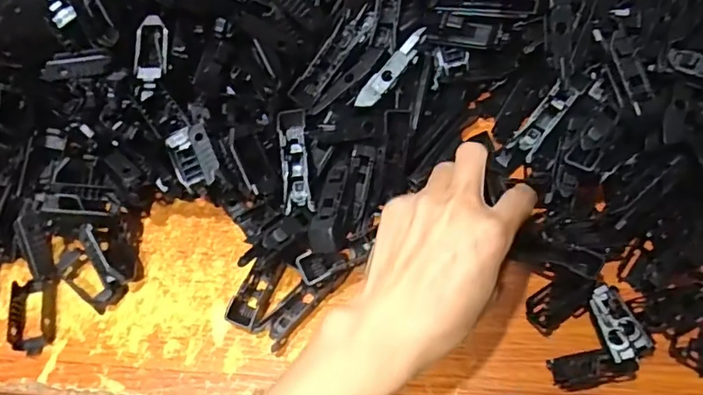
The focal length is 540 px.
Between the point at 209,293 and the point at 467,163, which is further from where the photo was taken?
the point at 209,293

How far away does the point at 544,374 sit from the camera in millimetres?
309

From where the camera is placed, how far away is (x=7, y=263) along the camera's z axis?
0.370 meters

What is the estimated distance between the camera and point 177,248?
1.222 feet

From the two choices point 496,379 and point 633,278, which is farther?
point 633,278

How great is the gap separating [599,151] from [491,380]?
0.153 m

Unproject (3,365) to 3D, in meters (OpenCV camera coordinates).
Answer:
(-0.214, 0.103, 0.335)

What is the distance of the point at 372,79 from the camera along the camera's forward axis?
0.356 m

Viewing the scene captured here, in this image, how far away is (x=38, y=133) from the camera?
0.367 meters

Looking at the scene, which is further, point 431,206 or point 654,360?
point 654,360

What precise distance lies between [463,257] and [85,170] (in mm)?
265

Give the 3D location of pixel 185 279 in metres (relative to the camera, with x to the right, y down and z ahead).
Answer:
(-0.110, 0.054, 0.360)

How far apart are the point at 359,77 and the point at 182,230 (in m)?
0.161

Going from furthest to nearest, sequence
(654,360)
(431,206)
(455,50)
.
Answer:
(455,50), (654,360), (431,206)

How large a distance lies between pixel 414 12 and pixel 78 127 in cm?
23.4

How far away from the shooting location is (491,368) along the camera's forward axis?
12.33 inches

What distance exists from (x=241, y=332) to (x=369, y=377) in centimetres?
11.4

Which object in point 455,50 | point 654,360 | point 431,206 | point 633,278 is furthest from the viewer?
point 455,50

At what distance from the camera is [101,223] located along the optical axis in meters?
0.364

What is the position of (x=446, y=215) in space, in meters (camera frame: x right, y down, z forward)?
(0.047, 0.009, 0.270)

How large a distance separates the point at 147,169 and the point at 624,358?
0.994 ft

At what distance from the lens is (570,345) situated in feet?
1.032

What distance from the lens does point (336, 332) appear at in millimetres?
261
